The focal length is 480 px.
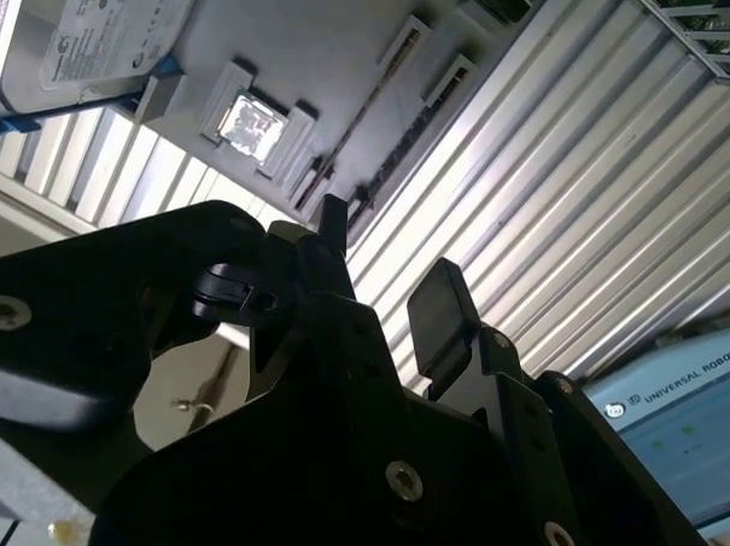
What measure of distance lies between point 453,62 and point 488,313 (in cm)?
19.9

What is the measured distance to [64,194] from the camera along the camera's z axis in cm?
35.8

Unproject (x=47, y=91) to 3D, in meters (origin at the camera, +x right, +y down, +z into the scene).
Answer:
(-0.140, -0.080, 0.208)

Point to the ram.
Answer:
(355, 124)

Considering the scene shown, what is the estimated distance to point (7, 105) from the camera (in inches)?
7.56

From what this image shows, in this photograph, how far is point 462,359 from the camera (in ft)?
0.403

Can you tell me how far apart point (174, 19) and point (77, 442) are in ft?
0.917

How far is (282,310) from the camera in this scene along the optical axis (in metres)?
0.106

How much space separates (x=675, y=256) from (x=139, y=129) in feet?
1.336

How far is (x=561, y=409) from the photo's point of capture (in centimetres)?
10.6

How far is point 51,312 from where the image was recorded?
0.068 metres

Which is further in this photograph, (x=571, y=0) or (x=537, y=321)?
(x=537, y=321)

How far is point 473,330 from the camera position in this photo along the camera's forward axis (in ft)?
0.408

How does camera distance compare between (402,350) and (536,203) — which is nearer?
(536,203)

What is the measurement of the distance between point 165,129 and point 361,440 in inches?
12.50

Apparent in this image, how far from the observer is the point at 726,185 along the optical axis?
13.15 inches

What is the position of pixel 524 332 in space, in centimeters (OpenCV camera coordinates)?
(13.4, 5.0, 40.1)

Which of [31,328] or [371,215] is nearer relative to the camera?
[31,328]
